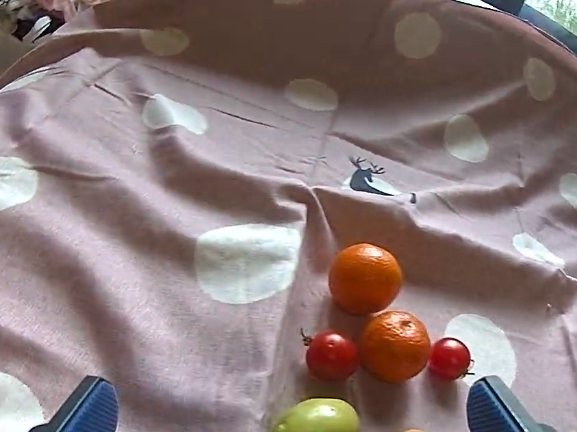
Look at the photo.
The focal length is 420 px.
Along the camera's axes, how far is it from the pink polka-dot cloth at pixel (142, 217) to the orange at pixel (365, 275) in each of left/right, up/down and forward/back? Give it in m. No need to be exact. right: 0.14, down: 0.04 and back: 0.01
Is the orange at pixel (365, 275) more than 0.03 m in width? yes
